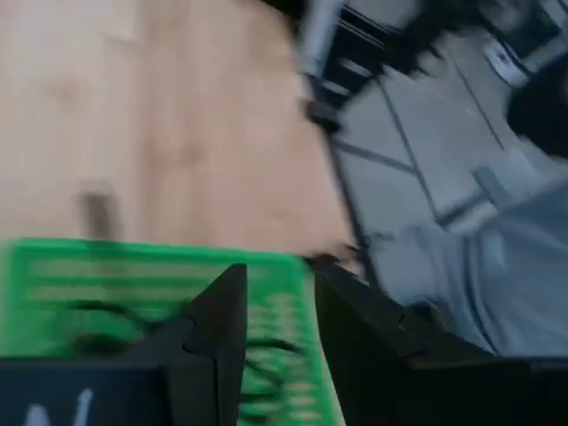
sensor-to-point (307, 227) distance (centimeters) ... 34.4
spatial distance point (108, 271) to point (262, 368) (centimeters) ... 11.1
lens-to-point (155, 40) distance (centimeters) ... 33.7
